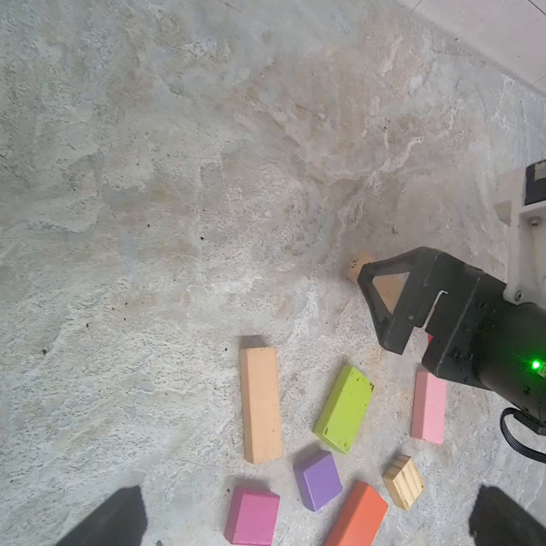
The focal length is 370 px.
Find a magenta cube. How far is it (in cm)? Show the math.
Location: (255, 505)
Endpoints: (228, 513), (275, 522)
Size in the image = sqrt((275 - 228)^2 + (522 - 513)^2) = 48 px
Real size ≈ 3.3 cm
Depth = focal length * real size / size in the image = 370 * 3.3 / 48 = 25.4 cm
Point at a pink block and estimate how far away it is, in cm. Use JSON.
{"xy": [429, 399], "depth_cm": 36.4}
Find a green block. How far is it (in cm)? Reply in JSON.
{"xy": [340, 419], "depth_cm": 30.5}
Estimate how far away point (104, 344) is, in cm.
23.6
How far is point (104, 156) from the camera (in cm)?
25.3
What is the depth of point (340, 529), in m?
0.293
